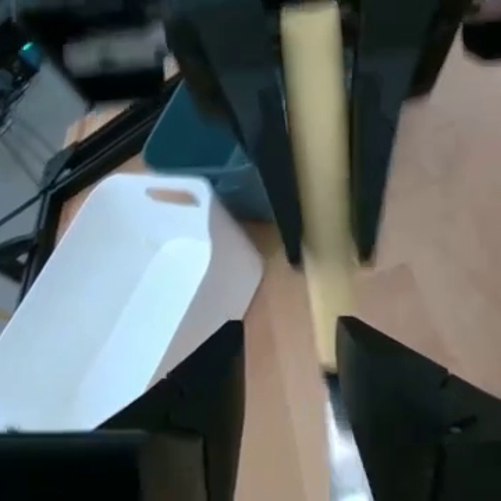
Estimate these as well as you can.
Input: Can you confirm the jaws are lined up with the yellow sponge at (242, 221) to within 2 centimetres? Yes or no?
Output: This image doesn't seem to have a yellow sponge in it.
